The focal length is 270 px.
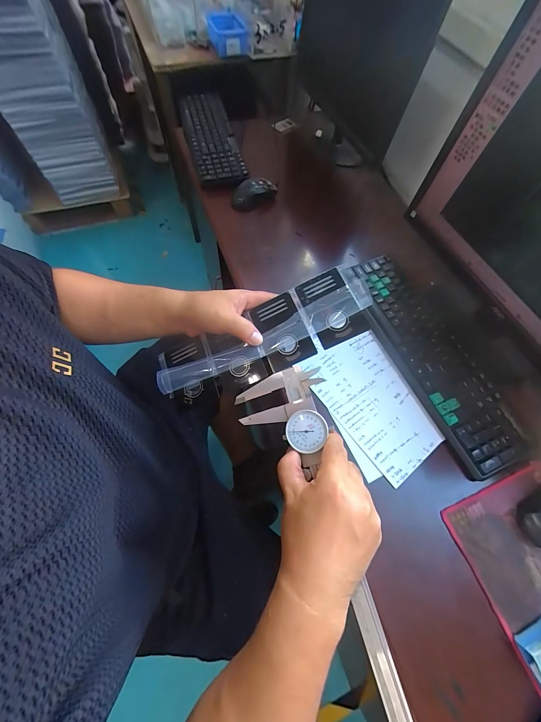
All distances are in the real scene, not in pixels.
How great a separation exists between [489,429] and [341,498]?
14.36 inches

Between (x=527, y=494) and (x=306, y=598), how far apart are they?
1.409ft

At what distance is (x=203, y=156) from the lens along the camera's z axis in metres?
0.678

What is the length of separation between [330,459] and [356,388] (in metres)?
0.253

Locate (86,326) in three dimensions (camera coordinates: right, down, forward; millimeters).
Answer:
(-242, -46, 359)

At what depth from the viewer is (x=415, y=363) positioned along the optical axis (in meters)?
0.482

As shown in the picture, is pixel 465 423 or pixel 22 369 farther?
pixel 465 423

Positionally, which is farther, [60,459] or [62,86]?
[62,86]

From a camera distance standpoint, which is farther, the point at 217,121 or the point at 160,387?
the point at 217,121

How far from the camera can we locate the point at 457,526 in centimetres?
39.8

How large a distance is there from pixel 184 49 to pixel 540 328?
1173 mm

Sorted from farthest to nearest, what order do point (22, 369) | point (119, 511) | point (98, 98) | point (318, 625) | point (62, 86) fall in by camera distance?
1. point (98, 98)
2. point (62, 86)
3. point (119, 511)
4. point (22, 369)
5. point (318, 625)

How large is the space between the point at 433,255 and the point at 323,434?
50.4cm

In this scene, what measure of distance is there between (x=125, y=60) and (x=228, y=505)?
8.428ft

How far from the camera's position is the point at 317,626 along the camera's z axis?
196mm

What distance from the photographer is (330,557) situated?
20.9 cm

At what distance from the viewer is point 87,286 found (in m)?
0.351

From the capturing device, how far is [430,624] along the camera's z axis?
0.393 m

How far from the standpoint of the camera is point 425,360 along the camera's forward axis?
1.590ft

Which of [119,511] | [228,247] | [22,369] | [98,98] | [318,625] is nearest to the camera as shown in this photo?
[318,625]

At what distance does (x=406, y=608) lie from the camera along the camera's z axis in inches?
16.23

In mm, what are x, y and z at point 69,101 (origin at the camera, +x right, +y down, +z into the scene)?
(-752, -969, 1021)

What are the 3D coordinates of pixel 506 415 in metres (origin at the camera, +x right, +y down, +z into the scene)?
(0.388, 0.089, 0.448)
